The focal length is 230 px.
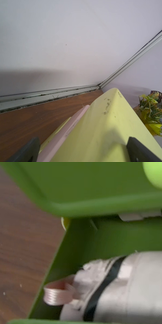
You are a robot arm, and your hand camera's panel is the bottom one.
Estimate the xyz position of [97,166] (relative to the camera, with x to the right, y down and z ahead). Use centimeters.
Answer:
(0.9, -3.6, 11.3)

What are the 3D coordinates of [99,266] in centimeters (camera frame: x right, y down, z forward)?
(1.4, 1.5, 15.4)

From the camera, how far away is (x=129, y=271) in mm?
133

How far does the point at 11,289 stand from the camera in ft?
0.861

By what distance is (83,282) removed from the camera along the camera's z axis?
154 millimetres

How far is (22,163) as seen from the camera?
0.127 m

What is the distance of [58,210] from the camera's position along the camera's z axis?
0.145m

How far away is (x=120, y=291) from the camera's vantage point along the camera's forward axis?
0.130 m

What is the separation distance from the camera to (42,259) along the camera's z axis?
10.57 inches

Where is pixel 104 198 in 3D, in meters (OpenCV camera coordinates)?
(0.015, -0.024, 0.128)

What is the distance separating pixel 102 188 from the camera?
0.123m

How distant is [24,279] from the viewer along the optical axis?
26.3cm
